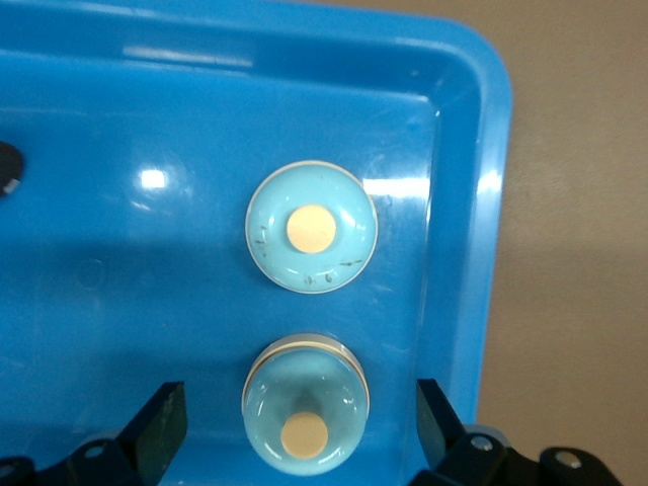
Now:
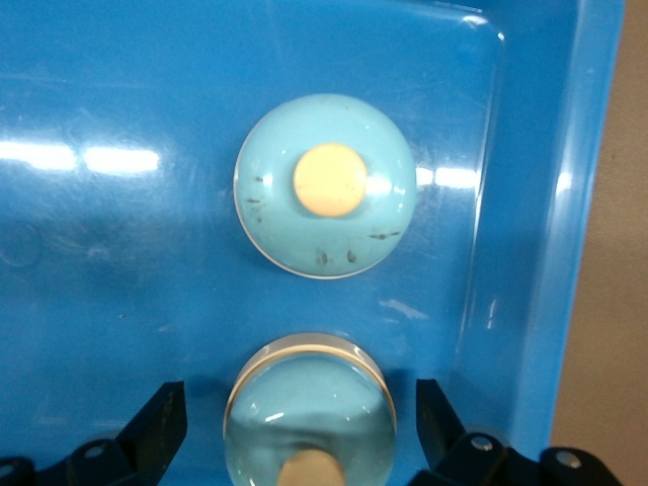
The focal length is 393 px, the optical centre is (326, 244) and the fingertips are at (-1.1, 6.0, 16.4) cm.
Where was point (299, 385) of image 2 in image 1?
[296, 370]
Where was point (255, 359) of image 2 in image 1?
[264, 353]
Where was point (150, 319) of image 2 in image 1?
[185, 326]
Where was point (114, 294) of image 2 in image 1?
[159, 308]
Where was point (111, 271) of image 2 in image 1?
[156, 292]
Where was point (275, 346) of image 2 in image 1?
[279, 343]
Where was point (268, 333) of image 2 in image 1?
[274, 334]
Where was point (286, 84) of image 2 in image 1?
[284, 152]
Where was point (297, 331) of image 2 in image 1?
[295, 332]
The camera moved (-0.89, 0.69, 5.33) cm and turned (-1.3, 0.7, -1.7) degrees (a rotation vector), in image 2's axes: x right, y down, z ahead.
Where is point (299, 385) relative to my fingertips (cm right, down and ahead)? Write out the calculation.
Same point in image 1: (296, 370)
Lens distortion: small
With the camera's turn undone = (296, 370) rotated by (1.3, -0.7, 1.7) degrees = (288, 359)
Parallax in y = 359 - 385 = -26 px
Pixels from centre = 359 - 244 = 115 px
Depth = (focal length * move down - pixels from centre * move ahead) / parallax = (393 * 0.69 - 115 * 5.33) / (-26) = (271.17 - 612.95) / (-26) = -341.78 / (-26) = 13.1 cm
Right of the camera = (x - centre x) * depth / focal length = (299 - 326) * 13.1 / 393 = -0.9 cm
Down from the camera = (y - centre y) * depth / focal length = (385 - 244) * 13.1 / 393 = 4.7 cm
From the fingertips = (right, down, depth) - fingertips = (-0.9, 4.7, 13.1) - (-1.1, 6.0, 16.4) = (0.2, -1.3, -3.3) cm
Between the fingers? maybe
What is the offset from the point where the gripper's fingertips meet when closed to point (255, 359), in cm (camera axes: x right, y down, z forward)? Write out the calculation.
Same point in image 1: (264, 353)
Lens distortion: small, but the point shifts too little to triangulate reliably
Depth ~ 14.5 cm
Right of the camera = (x - centre x) * depth / focal length = (255 - 326) * 14.5 / 393 = -2.6 cm
Down from the camera = (y - centre y) * depth / focal length = (359 - 244) * 14.5 / 393 = 4.2 cm
From the fingertips = (right, down, depth) - fingertips = (-2.6, 4.2, 14.5) - (-1.1, 6.0, 16.4) = (-1.5, -1.8, -1.9) cm
Between the fingers? no
